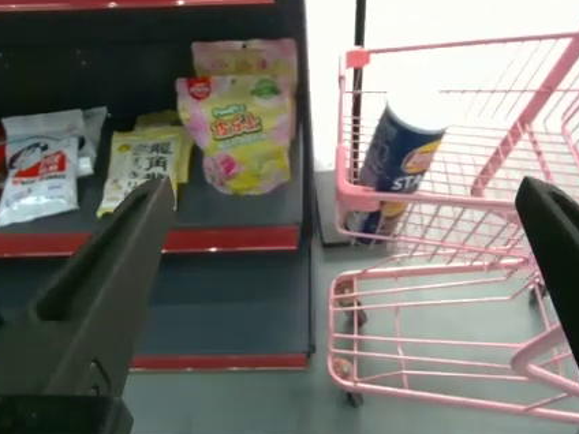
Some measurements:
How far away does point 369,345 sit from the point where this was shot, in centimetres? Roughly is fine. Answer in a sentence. The estimated depth of point 369,345 from the camera is 111 cm.
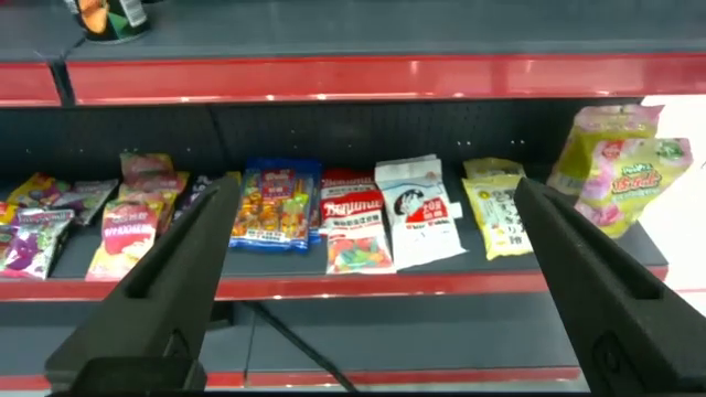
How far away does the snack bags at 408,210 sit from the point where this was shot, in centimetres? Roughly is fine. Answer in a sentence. The estimated depth of the snack bags at 408,210 from the camera is 69 cm.
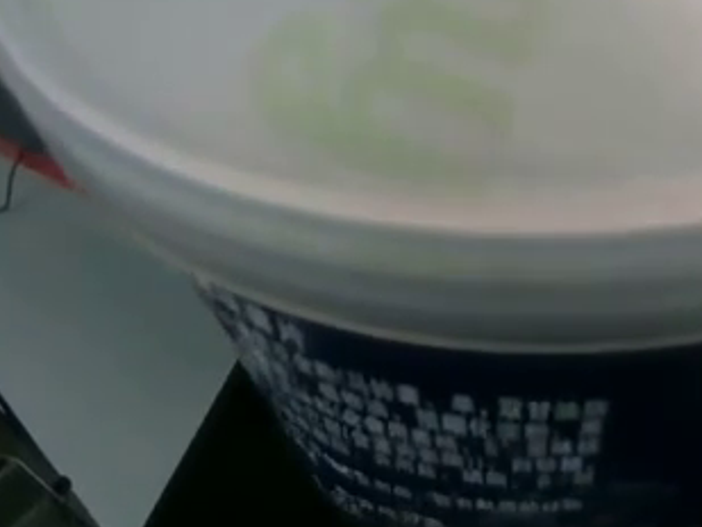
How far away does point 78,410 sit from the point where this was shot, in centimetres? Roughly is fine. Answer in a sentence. The estimated depth of point 78,410 from the camera is 142 cm.
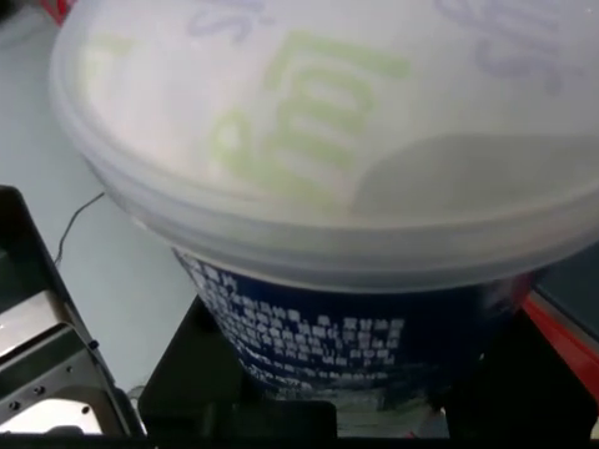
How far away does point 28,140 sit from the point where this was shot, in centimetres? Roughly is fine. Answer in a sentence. The estimated depth of point 28,140 from the camera is 171 cm.
